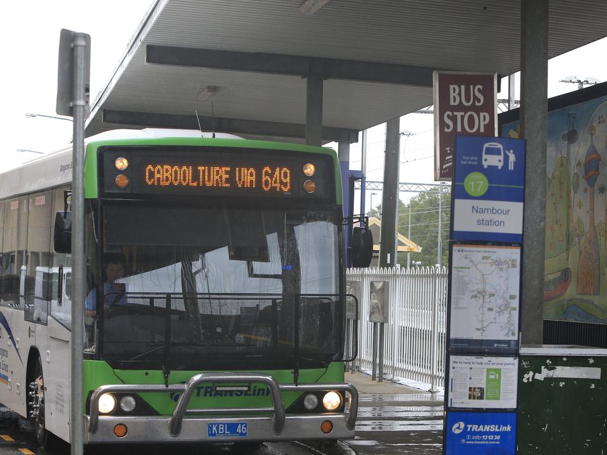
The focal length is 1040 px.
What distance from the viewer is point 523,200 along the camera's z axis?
29.0ft

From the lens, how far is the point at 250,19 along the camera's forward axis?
15.2m

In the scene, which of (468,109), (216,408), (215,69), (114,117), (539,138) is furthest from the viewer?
(114,117)

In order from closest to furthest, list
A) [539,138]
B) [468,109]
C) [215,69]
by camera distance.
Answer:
[539,138] → [468,109] → [215,69]

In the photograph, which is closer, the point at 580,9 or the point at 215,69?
the point at 580,9

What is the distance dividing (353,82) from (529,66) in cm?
856

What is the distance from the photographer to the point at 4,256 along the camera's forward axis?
12.6 meters

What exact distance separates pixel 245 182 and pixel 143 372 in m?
1.85

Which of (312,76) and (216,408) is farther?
(312,76)

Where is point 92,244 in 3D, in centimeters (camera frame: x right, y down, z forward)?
(-174, 14, 863)

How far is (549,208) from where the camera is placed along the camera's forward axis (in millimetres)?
12508

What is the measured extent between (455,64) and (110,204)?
32.8 feet

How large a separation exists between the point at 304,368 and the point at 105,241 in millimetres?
2002

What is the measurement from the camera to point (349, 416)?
29.4ft

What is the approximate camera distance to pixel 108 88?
70.3 ft

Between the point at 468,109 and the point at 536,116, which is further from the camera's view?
the point at 468,109

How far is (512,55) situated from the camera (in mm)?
16638

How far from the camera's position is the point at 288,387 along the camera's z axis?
878 cm

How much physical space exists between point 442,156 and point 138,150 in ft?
18.7

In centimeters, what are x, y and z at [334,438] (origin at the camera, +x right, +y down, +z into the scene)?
(26, 179, 886)

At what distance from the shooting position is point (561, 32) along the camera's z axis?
15.2 m

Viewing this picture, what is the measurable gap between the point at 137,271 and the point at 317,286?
1.55 meters

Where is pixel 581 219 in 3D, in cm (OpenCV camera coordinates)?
(315, -9, 1183)
